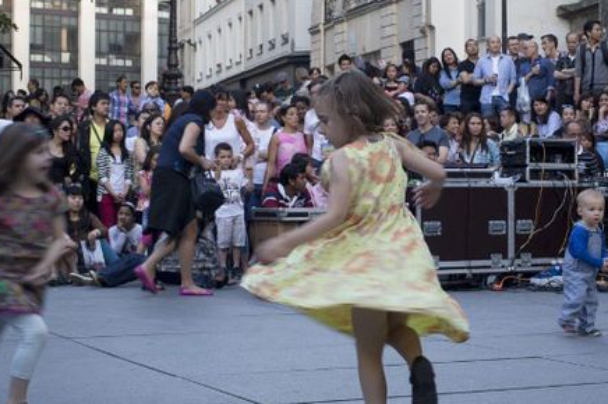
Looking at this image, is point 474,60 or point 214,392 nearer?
point 214,392

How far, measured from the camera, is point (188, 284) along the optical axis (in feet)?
45.6

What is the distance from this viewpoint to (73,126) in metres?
16.9

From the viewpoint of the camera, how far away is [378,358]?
593 cm

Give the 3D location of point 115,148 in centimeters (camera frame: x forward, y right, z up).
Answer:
(1698, -221, 63)

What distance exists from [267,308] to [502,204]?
3689 mm

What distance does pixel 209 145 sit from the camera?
1643 cm

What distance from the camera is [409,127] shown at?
18.5m

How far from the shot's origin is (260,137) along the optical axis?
17823 millimetres

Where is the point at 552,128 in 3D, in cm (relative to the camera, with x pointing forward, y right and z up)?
(1904, 332, 98)

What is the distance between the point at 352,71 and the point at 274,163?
34.7 feet

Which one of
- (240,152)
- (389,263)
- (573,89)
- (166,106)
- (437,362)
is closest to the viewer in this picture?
(389,263)

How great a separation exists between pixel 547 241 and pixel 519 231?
1.17 ft

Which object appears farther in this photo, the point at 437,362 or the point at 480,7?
the point at 480,7

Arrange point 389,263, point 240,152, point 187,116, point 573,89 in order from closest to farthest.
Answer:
point 389,263 < point 187,116 < point 240,152 < point 573,89

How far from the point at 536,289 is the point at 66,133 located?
18.8 feet

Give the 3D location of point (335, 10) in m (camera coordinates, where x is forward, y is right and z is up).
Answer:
(44.72, 0.97, 5.96)

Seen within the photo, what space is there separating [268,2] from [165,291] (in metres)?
39.6

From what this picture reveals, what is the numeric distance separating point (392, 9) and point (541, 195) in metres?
25.0

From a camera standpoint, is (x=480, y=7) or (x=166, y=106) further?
(x=480, y=7)

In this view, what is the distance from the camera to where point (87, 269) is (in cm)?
1594

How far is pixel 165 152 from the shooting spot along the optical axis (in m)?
13.5

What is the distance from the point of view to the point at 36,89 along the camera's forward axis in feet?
76.9
